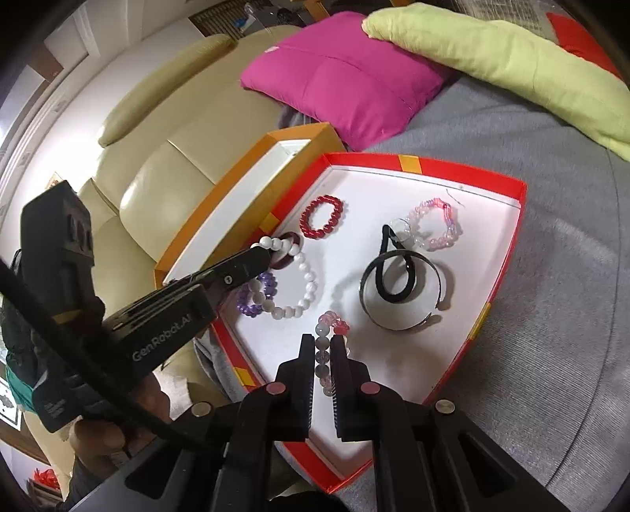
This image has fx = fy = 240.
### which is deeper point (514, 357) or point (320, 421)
Point (320, 421).

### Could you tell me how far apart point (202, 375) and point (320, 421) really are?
23.4 cm.

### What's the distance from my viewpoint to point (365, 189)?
26.1 cm.

